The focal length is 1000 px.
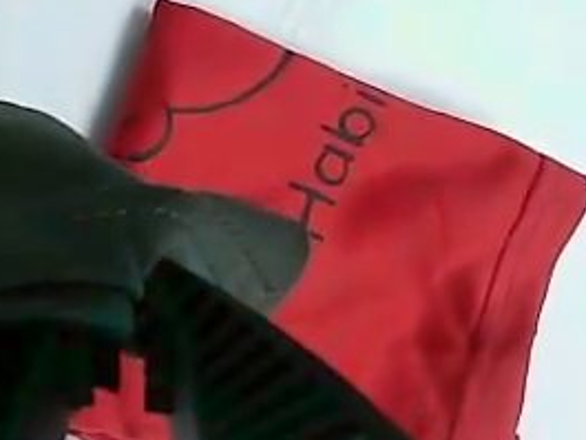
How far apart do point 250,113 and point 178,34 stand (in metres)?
0.035

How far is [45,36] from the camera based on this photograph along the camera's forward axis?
0.315 m

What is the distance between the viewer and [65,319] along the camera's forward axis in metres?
0.121

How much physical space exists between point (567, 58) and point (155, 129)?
0.177 meters

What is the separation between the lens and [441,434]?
0.337m

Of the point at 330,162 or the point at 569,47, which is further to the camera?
the point at 569,47

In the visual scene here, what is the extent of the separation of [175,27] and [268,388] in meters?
0.227

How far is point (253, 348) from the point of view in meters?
0.117

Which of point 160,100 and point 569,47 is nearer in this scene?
point 160,100

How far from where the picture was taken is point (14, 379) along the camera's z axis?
10.8 cm

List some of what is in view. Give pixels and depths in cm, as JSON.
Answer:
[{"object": "red shirt", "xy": [385, 215], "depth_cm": 34.4}]

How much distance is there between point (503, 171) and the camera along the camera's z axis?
1.168ft

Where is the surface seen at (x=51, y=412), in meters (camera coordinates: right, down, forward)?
(-0.027, 0.022, 0.114)

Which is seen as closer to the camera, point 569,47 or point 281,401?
point 281,401

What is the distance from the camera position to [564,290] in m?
0.397

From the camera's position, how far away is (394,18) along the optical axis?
0.372 m

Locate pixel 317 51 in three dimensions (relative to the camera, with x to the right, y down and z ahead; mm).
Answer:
(9, -60, 357)

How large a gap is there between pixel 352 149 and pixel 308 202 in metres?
0.024
